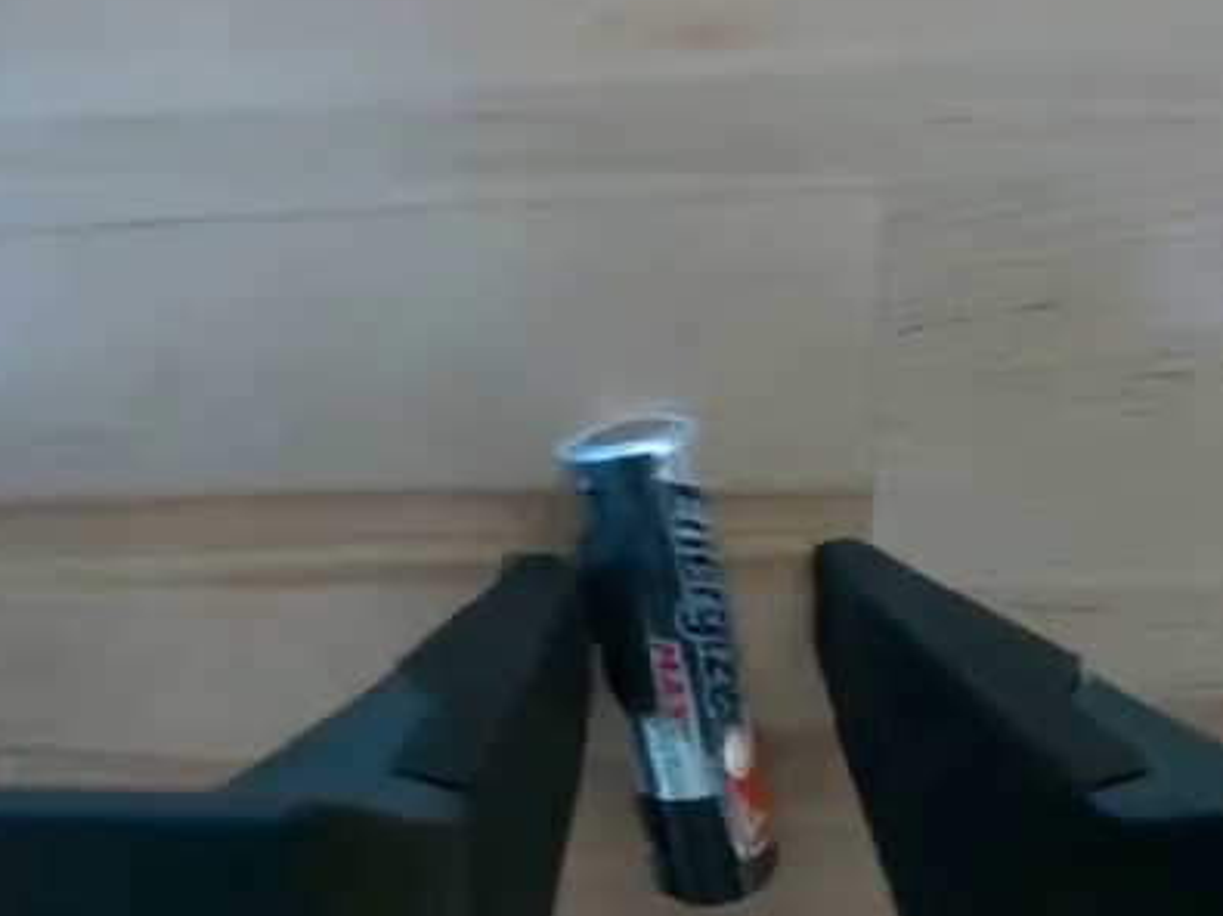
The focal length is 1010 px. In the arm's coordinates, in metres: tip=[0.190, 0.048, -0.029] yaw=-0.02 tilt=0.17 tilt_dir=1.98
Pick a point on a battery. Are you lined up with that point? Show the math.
Battery: pixel (648, 561)
Going straight down, the gripper lands at: (724, 592)
Error right in the image ≈ -0.007 m
Error up in the image ≈ 0.011 m
Image right, in the arm's axes = (cos(yaw), sin(yaw)) = (cos(-0.02), sin(-0.02)) = (1.000, -0.020)
Image up, in the arm's axes = (-sin(yaw), cos(yaw)) = (0.020, 1.000)
Move = error right × image right + error up × image up = -0.007 × (1.000, -0.020) + 0.011 × (0.020, 1.000) = (-0.007, 0.011) m
Goal = tip + move = (0.190, 0.048) + (-0.007, 0.011) = (0.183, 0.059) m
Length of the move = √((-0.007)² + 0.011²) = 0.013 m
Lined up (within 0.02 m)? 0.013 < 0.02, so yes
